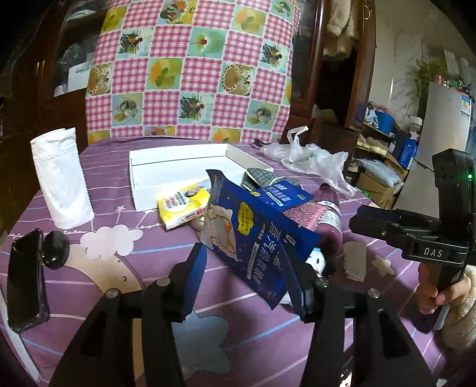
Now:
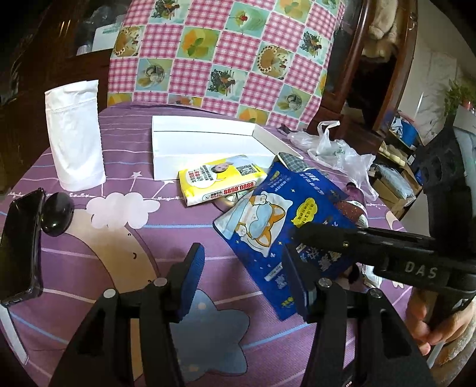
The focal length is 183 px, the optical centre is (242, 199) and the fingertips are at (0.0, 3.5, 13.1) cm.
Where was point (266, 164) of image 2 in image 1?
[239, 182]
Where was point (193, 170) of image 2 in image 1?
[169, 198]
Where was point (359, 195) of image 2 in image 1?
[332, 194]
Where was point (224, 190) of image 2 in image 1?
[197, 211]
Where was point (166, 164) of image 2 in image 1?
[144, 196]
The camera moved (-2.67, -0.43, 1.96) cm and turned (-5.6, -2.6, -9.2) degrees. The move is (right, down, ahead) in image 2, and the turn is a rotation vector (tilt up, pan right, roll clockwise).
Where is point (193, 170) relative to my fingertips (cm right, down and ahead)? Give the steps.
Same point in image 1: (169, 198)
Lens distortion: too large to triangulate
Depth by eye ≈ 22.3 cm
Right of the camera ≈ -6.2 cm
Down from the camera ≈ -3.7 cm
Offset = (right, down, depth) - fingertips = (-6.2, -3.7, 22.3) - (0.0, 3.5, 13.1) = (-6.2, -7.2, 9.2) cm
Is that point where the fingertips would close? no
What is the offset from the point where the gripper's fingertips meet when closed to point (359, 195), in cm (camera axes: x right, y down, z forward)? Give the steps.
Same point in image 1: (332, 194)
Lens distortion: too large to triangulate
Depth by eye ≈ 24.5 cm
Right of the camera ≈ 18.6 cm
Down from the camera ≈ -0.7 cm
Offset = (right, down, depth) - fingertips = (18.6, -0.7, 24.5) - (0.0, 3.5, 13.1) = (18.6, -4.2, 11.4) cm
Is that point where the fingertips would close? no
